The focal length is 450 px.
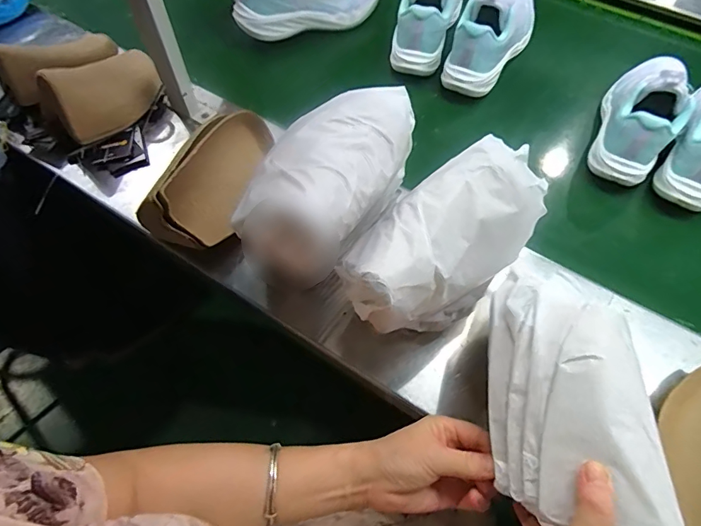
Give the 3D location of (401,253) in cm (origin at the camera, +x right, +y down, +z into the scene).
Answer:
(3.8, -0.7, 34.2)

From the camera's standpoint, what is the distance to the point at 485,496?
365mm

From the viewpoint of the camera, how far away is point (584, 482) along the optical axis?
1.020 ft

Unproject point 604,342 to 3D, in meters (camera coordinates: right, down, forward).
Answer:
(0.193, 0.061, 0.353)

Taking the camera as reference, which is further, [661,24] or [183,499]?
[661,24]

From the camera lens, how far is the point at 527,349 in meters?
0.372

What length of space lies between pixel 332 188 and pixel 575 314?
0.222 meters

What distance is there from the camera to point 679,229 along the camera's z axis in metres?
0.600

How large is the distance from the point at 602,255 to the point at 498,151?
0.292 meters

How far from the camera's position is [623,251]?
59.0cm

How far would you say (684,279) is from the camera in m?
0.567

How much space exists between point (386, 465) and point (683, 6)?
2.927ft

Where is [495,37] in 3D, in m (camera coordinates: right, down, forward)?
(0.197, -0.309, 0.625)

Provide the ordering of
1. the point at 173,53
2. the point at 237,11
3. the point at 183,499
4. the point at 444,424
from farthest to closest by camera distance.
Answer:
1. the point at 237,11
2. the point at 173,53
3. the point at 444,424
4. the point at 183,499

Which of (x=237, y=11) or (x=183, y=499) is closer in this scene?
(x=183, y=499)

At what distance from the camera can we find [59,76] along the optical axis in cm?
55.1

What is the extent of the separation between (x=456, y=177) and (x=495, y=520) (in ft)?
1.565

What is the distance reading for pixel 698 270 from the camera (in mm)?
569

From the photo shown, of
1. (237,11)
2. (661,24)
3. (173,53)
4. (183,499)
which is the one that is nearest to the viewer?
(183,499)

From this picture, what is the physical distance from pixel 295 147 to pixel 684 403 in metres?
0.438

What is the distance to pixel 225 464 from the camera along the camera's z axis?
1.226ft

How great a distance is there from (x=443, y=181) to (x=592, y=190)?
1.135ft

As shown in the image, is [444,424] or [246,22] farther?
[246,22]
